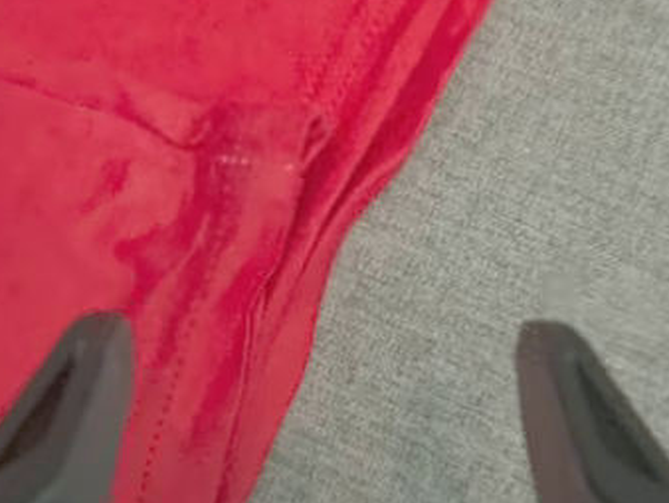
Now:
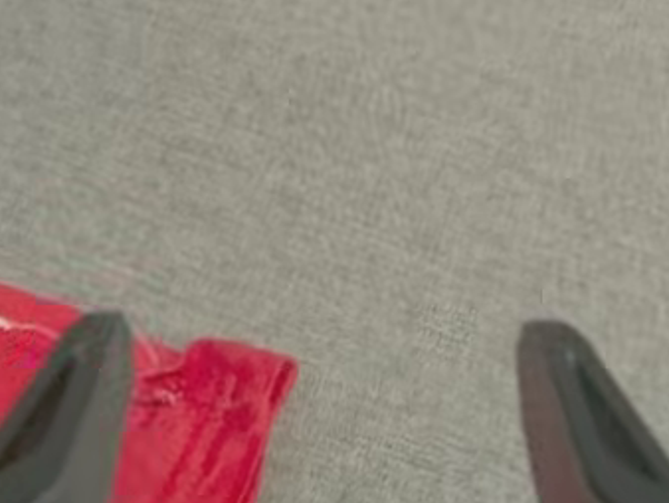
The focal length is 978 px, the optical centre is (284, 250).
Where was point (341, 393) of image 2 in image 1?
out of view
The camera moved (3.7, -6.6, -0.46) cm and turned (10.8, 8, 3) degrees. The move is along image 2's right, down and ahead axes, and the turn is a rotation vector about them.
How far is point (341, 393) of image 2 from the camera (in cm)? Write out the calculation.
In image 1: out of view, so can't triangulate
Depth by eye ≈ 21.4 cm
